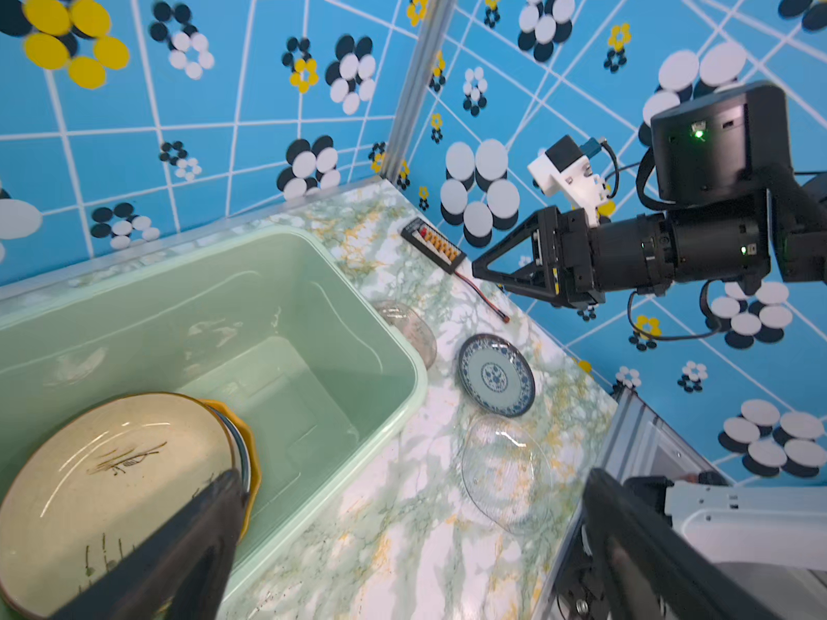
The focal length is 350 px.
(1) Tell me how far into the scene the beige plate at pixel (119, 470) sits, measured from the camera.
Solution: It's about 34.4 cm away.
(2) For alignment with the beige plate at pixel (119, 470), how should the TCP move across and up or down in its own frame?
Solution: To line the gripper up with the beige plate at pixel (119, 470) in its own frame, it should move 28.8 cm to the left and 21.8 cm down.
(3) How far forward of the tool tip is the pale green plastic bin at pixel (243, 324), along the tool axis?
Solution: The pale green plastic bin is 33.3 cm ahead.
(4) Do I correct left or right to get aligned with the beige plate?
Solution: Left, as far as I can tell.
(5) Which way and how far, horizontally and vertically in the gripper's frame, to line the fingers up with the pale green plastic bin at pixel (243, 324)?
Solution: Move the gripper 21.9 cm to the left and 15.9 cm down.
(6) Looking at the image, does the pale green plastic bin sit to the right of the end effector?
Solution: No.
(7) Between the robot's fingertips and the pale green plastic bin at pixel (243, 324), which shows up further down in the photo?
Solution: In the photo, the robot's fingertips appear further down.
